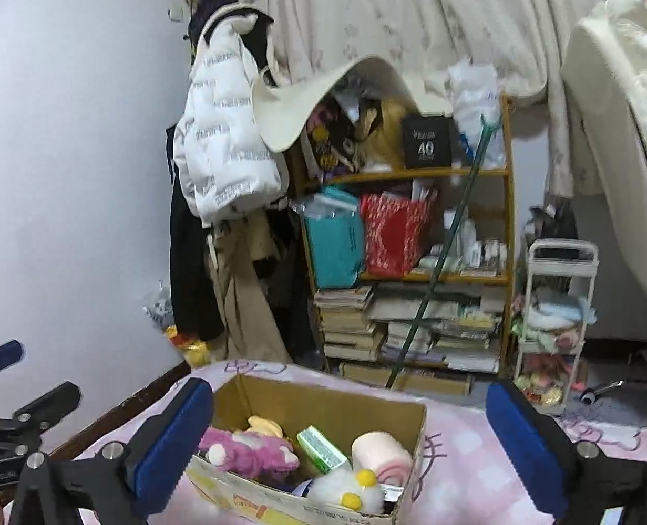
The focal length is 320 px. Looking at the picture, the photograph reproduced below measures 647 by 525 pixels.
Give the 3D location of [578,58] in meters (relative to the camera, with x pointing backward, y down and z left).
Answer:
(-0.478, -0.517, -0.593)

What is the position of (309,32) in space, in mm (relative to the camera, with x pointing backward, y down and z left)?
(-1115, -972, 80)

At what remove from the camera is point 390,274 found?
102.6cm

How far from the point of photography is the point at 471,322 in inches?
38.17

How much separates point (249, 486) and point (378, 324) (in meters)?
0.95

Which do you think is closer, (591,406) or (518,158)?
(591,406)

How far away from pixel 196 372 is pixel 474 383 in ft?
3.02

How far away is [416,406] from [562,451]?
10.60 inches

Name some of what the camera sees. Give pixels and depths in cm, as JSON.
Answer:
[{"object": "open brown cardboard box", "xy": [310, 507], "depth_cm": 20.2}, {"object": "purple plush bear", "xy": [247, 450], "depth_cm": 25.6}, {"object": "green packet", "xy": [322, 447], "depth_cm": 32.1}, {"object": "pink rolled towel", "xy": [383, 455], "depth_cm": 26.7}, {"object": "pink checked cat-print blanket", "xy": [483, 506], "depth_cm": 24.6}]

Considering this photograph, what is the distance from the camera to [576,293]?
83.2cm

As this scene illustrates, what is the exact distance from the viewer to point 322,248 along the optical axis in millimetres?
1049

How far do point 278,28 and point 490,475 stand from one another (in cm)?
152.0

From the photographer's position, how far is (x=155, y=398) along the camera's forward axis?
1.20 m

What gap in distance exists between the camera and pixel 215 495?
271 mm

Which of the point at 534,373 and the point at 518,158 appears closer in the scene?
the point at 534,373

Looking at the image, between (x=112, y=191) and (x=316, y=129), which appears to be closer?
(x=316, y=129)

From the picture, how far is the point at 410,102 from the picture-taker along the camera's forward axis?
0.90 m

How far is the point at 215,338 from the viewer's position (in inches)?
46.16
